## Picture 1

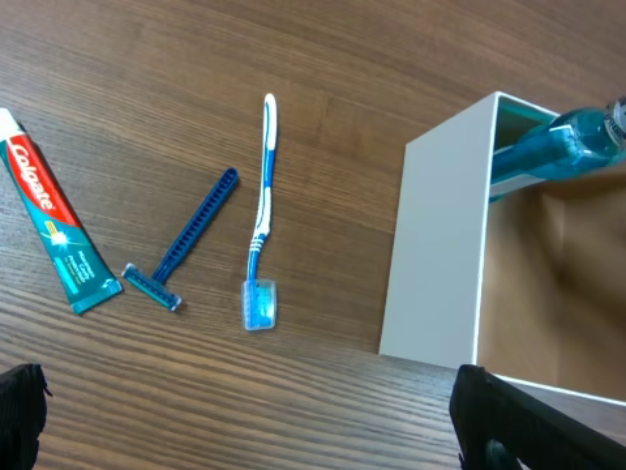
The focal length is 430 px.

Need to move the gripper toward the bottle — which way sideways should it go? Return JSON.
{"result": "right"}
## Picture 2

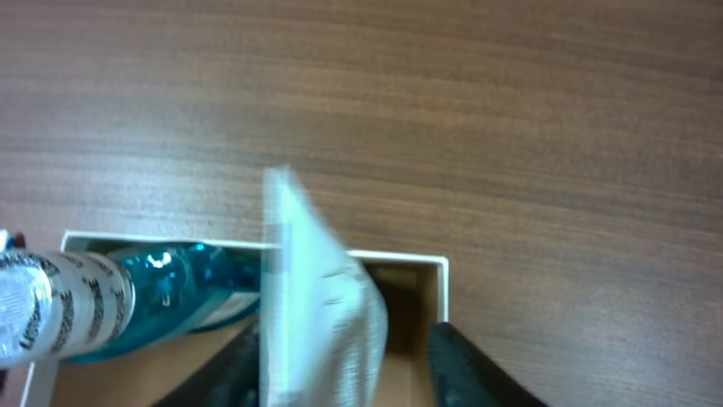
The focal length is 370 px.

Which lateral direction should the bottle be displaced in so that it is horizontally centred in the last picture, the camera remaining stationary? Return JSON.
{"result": "right"}
